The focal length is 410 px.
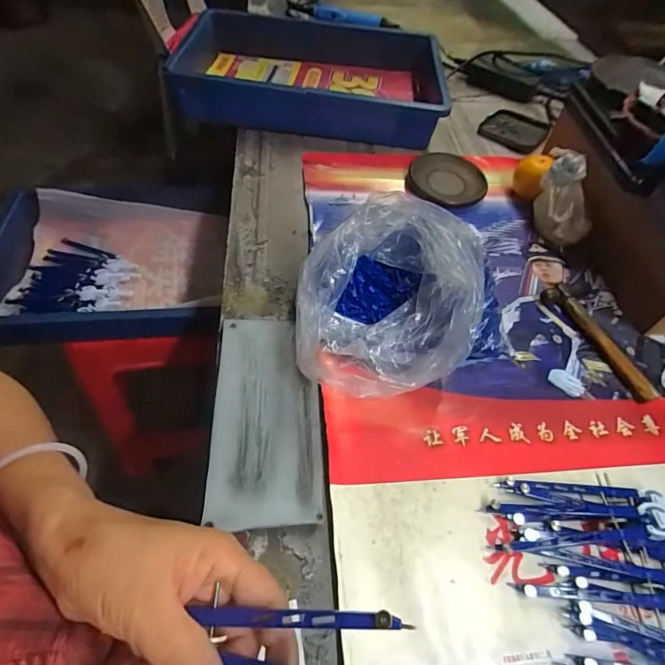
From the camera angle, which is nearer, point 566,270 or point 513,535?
point 513,535

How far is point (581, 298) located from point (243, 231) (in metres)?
0.420

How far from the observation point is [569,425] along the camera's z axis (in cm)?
39.3

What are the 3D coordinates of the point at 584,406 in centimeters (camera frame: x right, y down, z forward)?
(25.1, 7.4, 40.5)

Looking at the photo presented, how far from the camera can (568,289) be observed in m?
0.487

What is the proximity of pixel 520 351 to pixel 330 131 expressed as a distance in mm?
450

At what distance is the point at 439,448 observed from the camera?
0.369 meters

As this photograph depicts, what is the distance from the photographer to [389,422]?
0.380 meters

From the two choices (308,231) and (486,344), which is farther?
(308,231)

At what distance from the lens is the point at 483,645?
0.930ft

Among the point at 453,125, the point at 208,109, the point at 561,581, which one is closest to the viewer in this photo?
the point at 561,581

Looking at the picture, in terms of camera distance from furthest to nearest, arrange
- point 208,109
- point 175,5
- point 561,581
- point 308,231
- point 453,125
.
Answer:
point 175,5
point 453,125
point 208,109
point 308,231
point 561,581

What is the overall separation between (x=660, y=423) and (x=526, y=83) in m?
0.729

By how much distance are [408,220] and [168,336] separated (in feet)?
1.316

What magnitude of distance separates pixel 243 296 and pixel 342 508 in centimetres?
24.6

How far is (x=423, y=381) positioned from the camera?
36.3 centimetres

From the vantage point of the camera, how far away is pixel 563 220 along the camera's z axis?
522 millimetres

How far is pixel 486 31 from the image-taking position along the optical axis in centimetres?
110.9

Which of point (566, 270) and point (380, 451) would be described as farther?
point (566, 270)

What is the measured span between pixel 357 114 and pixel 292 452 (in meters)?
0.508

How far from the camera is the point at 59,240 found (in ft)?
2.375

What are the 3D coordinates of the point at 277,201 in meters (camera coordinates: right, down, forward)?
(-0.075, -0.179, 0.557)

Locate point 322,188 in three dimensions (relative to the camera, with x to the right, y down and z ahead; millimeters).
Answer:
(-14, -204, 578)
